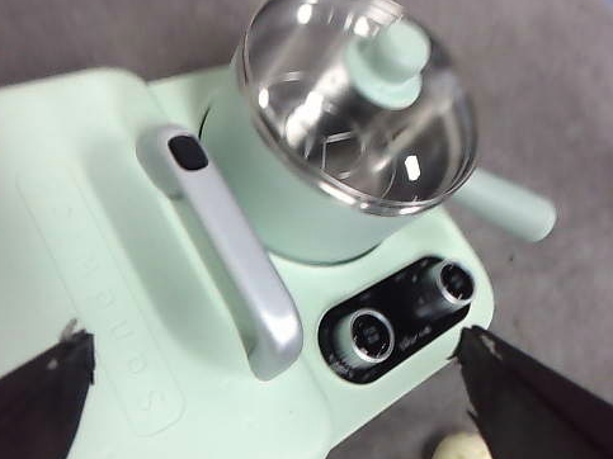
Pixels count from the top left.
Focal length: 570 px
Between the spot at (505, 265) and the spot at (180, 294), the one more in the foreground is the spot at (180, 294).
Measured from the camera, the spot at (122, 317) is 11 inches away.
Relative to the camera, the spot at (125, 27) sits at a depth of 18 inches.
